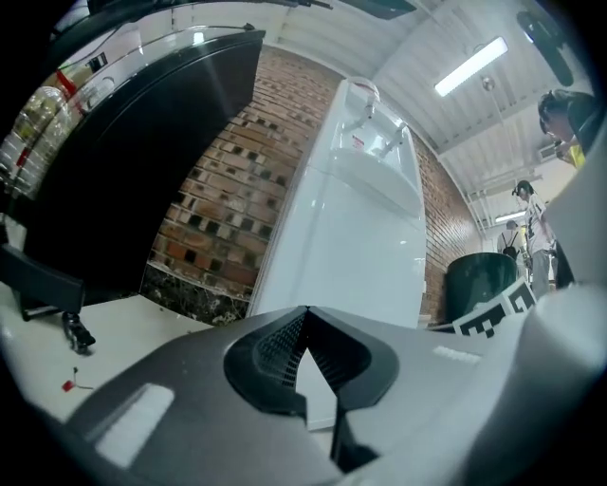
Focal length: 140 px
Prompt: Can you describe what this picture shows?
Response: A fisheye view over a gripper shows a white unit with a basin and taps against a brick-patterned wall, with a large black panel on the left and a few people on the right.

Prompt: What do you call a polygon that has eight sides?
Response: An octagon

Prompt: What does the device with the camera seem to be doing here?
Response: Moving a gripper near a white washbasin

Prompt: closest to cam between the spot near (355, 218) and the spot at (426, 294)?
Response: the spot near (355, 218)

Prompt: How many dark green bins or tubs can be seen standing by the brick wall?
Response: There is one dark green bin.

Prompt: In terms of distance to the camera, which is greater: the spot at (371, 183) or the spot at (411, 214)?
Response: the spot at (411, 214)

